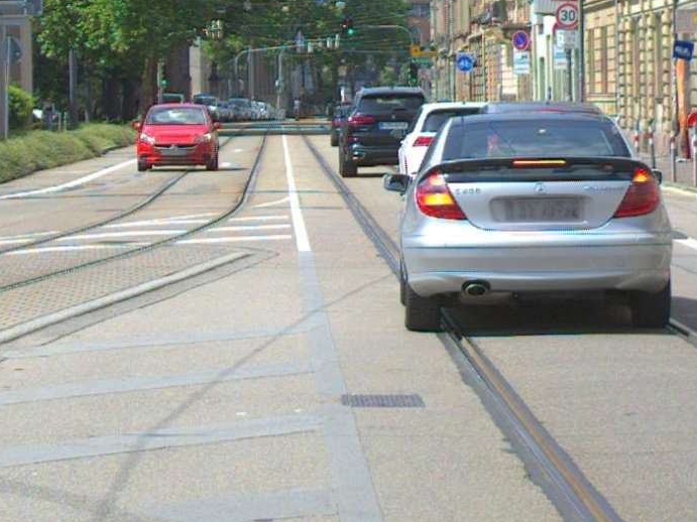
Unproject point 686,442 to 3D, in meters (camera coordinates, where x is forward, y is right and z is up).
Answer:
(14.82, 1.44, -0.77)

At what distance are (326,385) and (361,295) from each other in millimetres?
7821

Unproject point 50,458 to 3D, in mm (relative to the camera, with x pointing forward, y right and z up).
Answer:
(14238, -1227, -807)

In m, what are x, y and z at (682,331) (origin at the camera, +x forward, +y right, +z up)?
(21.31, 2.05, -0.43)

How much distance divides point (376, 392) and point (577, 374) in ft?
4.65

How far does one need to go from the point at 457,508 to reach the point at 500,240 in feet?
28.2

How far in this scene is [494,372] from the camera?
1861cm

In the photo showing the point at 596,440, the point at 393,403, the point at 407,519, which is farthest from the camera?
the point at 393,403

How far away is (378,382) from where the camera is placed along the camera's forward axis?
18056 millimetres

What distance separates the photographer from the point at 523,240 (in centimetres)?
2110

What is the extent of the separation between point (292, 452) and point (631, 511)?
2.33 m

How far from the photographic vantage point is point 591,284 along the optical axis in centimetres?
2115

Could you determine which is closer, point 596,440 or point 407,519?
point 407,519

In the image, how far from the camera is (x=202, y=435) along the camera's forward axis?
595 inches

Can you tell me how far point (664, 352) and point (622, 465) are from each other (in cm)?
565

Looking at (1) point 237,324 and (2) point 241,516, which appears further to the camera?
(1) point 237,324

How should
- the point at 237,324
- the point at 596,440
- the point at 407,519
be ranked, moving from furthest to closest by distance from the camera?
1. the point at 237,324
2. the point at 596,440
3. the point at 407,519

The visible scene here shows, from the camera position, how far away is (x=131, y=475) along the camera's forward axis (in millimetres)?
13578

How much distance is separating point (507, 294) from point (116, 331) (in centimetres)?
246

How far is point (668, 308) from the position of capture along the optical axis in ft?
70.4

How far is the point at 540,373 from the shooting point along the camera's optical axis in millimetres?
18462

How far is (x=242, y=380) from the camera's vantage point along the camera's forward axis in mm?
18112

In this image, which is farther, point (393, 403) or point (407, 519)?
point (393, 403)
